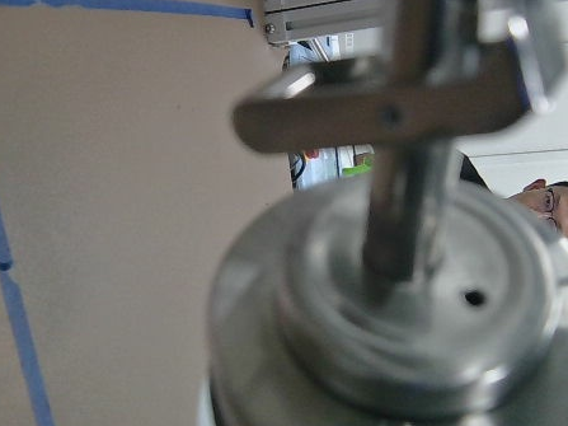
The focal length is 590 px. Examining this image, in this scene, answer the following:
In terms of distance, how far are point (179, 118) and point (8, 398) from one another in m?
0.23

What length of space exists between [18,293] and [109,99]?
0.435 feet

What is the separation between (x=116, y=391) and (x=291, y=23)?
1.277 feet

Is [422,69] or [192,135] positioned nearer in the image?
[422,69]

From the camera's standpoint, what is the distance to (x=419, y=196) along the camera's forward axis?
0.12m

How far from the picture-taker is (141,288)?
391mm

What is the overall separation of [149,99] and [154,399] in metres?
0.20

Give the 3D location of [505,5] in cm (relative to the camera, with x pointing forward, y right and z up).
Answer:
(10.4, 4.0, 3.8)

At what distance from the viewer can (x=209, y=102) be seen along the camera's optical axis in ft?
1.60

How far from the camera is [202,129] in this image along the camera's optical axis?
47.6 cm

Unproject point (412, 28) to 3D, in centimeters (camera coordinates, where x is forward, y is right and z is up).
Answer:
(10.5, 2.3, 3.4)

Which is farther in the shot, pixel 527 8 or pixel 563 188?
pixel 563 188

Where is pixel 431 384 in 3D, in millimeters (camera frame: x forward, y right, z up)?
(115, 29, -33)

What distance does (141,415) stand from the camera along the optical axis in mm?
385

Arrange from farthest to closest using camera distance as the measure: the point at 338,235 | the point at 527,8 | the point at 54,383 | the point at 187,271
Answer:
the point at 187,271 > the point at 54,383 > the point at 338,235 > the point at 527,8

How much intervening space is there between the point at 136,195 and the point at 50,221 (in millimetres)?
79

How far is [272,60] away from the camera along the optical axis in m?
0.61

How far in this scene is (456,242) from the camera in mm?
140

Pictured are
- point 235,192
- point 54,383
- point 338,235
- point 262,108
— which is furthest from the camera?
point 235,192

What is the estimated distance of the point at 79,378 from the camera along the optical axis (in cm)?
33.3

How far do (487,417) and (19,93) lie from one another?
27.1 centimetres

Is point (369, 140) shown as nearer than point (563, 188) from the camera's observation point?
Yes

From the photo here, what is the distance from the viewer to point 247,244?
15.1 centimetres
